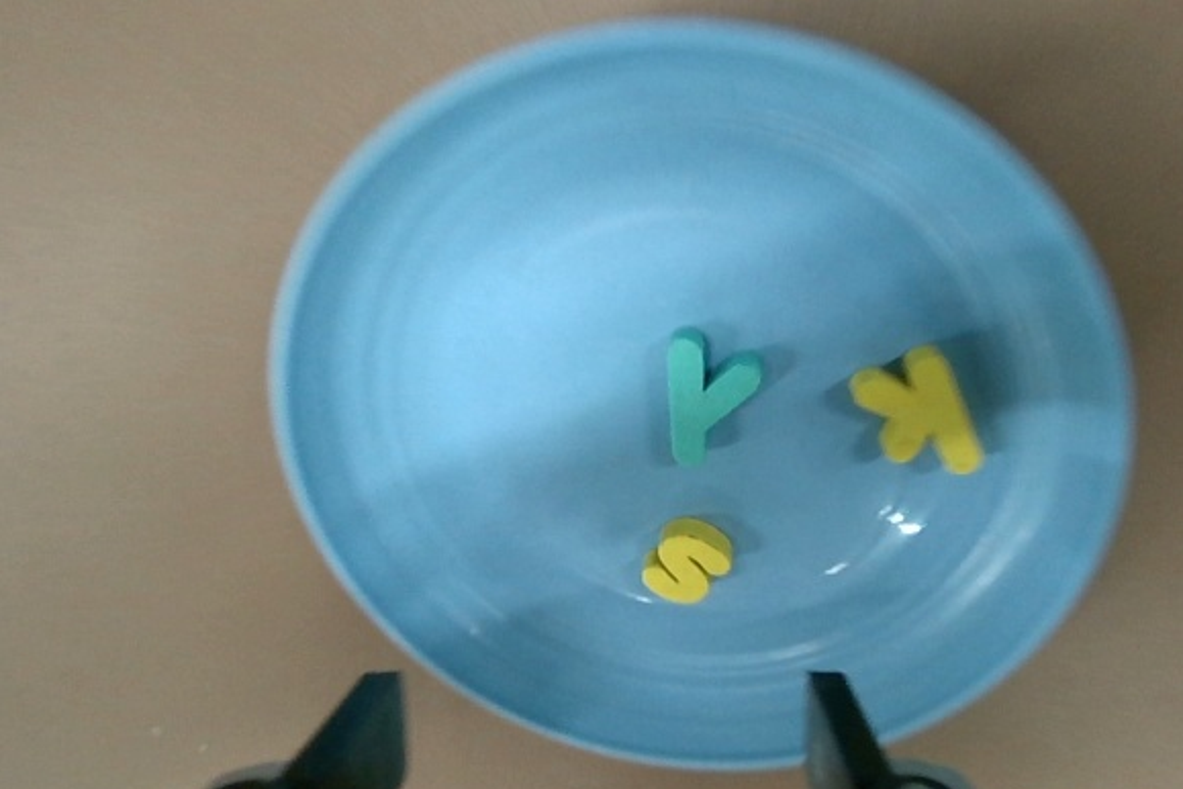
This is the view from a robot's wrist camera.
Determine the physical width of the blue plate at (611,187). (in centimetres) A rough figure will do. It's about 19 cm across.
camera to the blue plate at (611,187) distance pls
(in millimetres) Around 178 mm.
